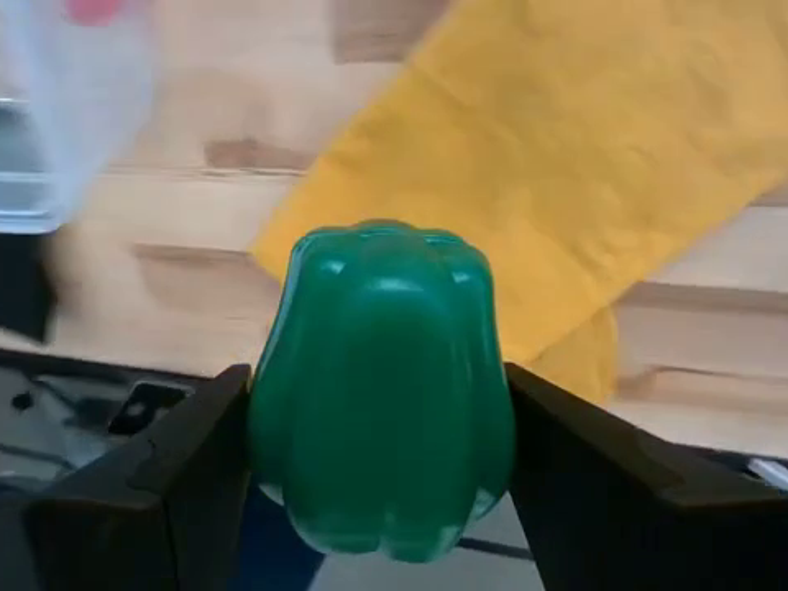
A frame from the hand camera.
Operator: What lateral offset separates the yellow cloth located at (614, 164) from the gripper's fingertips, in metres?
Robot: right 0.090 m
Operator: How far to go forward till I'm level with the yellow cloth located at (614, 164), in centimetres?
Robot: about 9.5 cm
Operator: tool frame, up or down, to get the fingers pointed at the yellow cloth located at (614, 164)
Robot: up
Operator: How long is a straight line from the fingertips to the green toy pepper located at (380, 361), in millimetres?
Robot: about 33 mm
